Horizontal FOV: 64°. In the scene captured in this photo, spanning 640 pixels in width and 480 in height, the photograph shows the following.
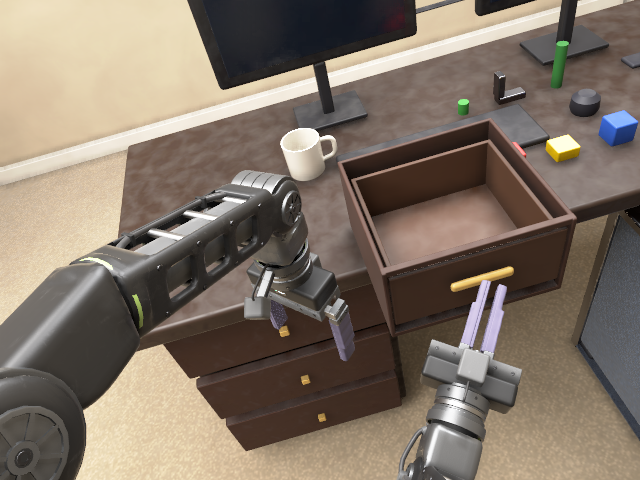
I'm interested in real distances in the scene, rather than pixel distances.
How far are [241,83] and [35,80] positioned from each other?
1917mm

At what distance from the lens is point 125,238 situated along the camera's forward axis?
41.5 centimetres

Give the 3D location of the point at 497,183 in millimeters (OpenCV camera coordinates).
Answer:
(331, -106, 951)

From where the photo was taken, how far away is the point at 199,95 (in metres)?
2.84

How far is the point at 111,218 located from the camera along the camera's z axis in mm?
2514

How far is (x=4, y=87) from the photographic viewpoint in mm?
2593

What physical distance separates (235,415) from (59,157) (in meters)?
2.16

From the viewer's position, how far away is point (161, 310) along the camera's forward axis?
39.4cm

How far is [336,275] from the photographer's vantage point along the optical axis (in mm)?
982

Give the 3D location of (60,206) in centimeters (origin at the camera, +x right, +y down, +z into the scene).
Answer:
(-136.1, -17.6, 266.9)

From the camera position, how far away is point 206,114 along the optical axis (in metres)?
2.88

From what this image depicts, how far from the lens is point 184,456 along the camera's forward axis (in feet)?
5.26

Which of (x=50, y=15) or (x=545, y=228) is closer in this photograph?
(x=545, y=228)

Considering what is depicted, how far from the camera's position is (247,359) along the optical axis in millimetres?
1170

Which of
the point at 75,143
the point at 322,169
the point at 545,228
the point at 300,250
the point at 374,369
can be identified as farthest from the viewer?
the point at 75,143

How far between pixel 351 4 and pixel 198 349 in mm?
841

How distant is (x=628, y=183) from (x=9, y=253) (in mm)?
2592

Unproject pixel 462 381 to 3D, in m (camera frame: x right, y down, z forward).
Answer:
(0.171, 0.170, 0.611)

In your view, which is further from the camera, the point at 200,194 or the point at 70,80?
the point at 70,80

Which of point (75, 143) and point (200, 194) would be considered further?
point (75, 143)

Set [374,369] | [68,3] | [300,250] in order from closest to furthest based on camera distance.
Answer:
[300,250]
[374,369]
[68,3]

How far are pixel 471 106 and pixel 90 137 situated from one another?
7.653ft

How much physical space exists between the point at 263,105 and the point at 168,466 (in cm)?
198.5
